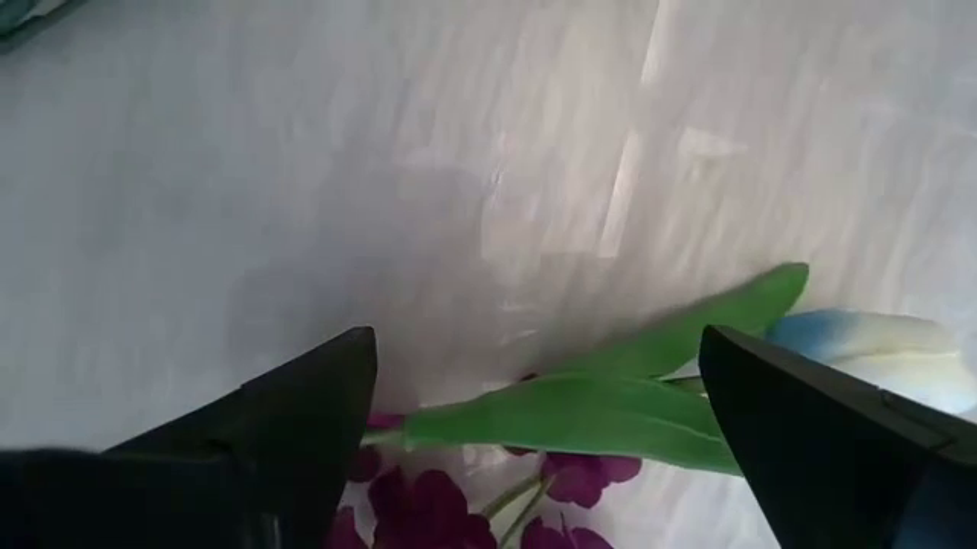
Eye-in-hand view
Prompt: Which horizontal direction in the image must a gripper holding the green leaf at (612, 410) go to deliver it to the white bud at (870, 343), left or right?
Response: right

Prompt: If a robot correctly reported which side of the green leaf at (612, 410) the white bud at (870, 343) is on, what did it report, left or right?
Response: right

